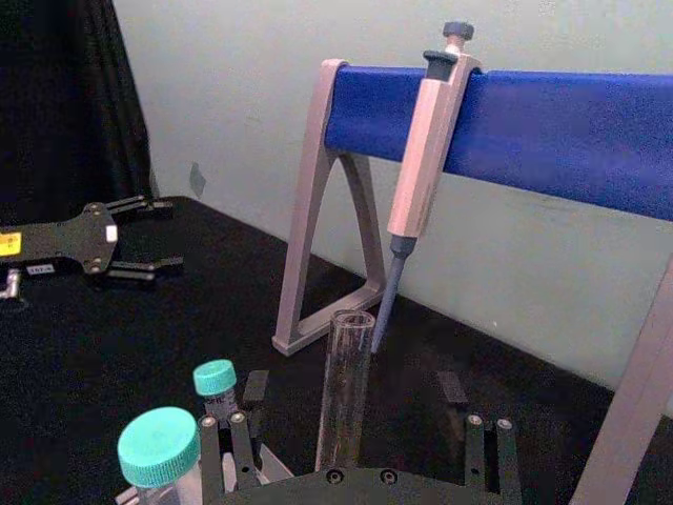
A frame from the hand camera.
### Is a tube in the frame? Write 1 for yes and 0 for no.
1

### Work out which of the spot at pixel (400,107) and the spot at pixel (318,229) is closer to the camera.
The spot at pixel (400,107)

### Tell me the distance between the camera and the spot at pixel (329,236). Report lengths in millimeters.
593 mm

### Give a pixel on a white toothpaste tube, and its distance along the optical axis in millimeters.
White toothpaste tube not found

